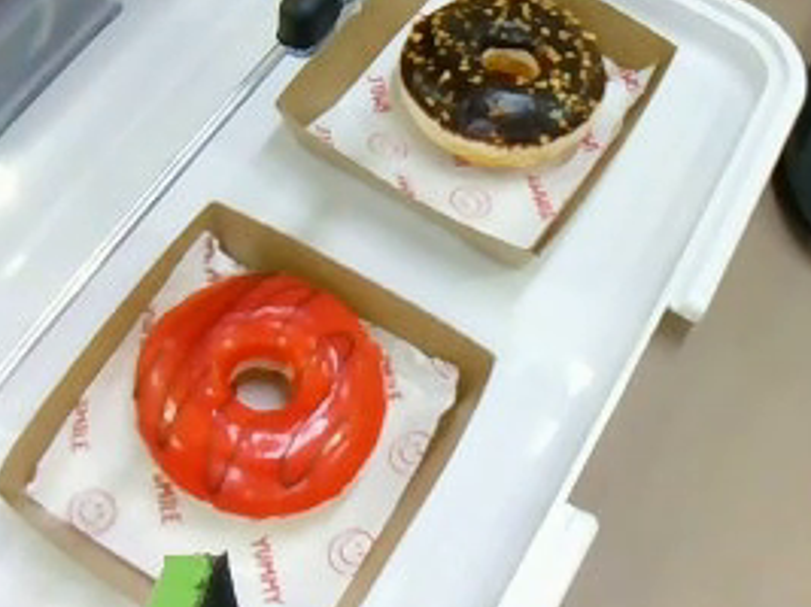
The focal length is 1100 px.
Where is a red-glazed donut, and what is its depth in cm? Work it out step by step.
Pixel: (262, 465)
Endpoints: (147, 338), (370, 449)
Apparent span = √((370 - 147)² + (449 - 338)²) = 249 px
Actual span ≈ 9.0 cm
Distance from the camera = focal length × actual span / apparent span = 1100 × 9.0 / 249 = 39.8 cm
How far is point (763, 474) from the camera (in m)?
0.44
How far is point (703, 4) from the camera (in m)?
0.54
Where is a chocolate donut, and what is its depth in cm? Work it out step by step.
Pixel: (499, 65)
Endpoints: (402, 78), (605, 78)
Apparent span = 605 - 402 = 203 px
Actual span ≈ 9.2 cm
Distance from the camera = focal length × actual span / apparent span = 1100 × 9.2 / 203 = 49.9 cm
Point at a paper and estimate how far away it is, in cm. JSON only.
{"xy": [511, 207], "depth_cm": 47.7}
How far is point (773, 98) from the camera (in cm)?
51.6
